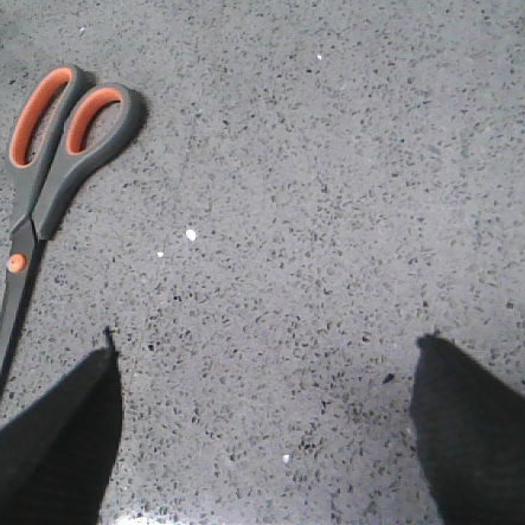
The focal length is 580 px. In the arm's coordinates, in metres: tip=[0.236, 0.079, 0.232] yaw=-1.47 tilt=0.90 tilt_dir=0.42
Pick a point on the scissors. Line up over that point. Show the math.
Scissors: at (49, 178)
Where the gripper would land: (390, 447)
Error right in the image ≈ -0.160 m
Error up in the image ≈ 0.144 m
Image right, in the arm's axes = (cos(yaw), sin(yaw)) = (cos(-1.47), sin(-1.47)) = (0.101, -0.995)
Image up, in the arm's axes = (-sin(yaw), cos(yaw)) = (0.995, 0.101)
Move = error right · image right + error up · image up = -0.160 · (0.101, -0.995) + 0.144 · (0.995, 0.101) = (0.127, 0.174) m
New position = tip + move = (0.236, 0.079) + (0.127, 0.174) = (0.363, 0.253) m
Distance to move = √(0.127² + 0.174²) = 0.215 m
Lined up before the move (within 0.02 m)? 0.215 ≥ 0.02, so no
